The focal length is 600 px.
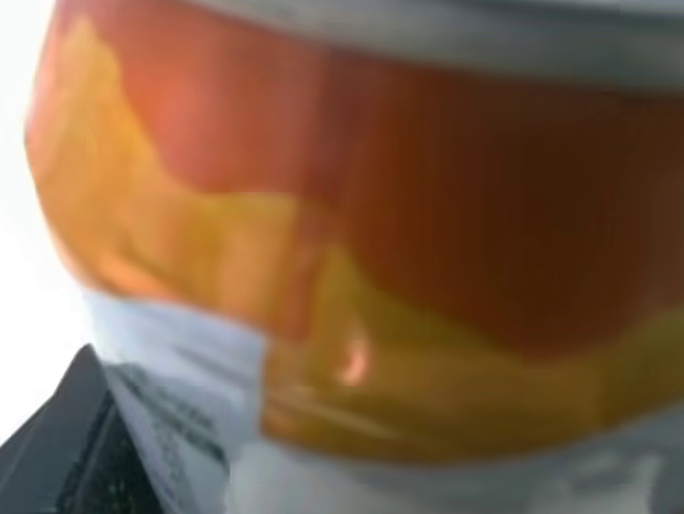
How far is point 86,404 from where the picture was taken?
0.067 meters

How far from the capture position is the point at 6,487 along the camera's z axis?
0.058m

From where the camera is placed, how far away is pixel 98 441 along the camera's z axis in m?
0.065

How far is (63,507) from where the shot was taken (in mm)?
60
